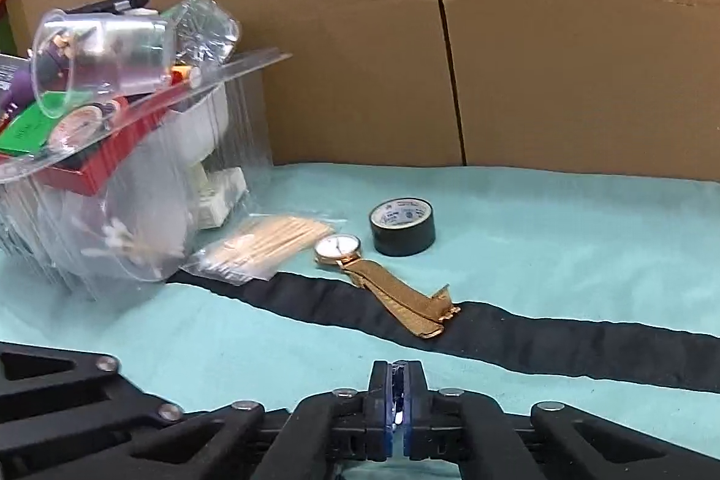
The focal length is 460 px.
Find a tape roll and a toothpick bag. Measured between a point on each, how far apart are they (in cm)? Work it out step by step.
Tape roll: pixel (402, 226), depth ≈ 26.2 cm
Toothpick bag: pixel (265, 244), depth ≈ 27.7 cm
Offset across the image ≈ 8.6 cm
Depth offset = 27.7 - 26.2 = 1.5 cm
Distance = √(offset across the image² + depth offset²) = √(8.6² + 1.5²) = 8.7 cm
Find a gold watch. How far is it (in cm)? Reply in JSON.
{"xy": [381, 275], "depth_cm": 24.5}
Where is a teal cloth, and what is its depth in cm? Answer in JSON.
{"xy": [602, 257], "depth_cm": 23.8}
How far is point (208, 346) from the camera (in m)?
0.220
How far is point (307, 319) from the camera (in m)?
0.229
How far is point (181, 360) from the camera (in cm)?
21.3
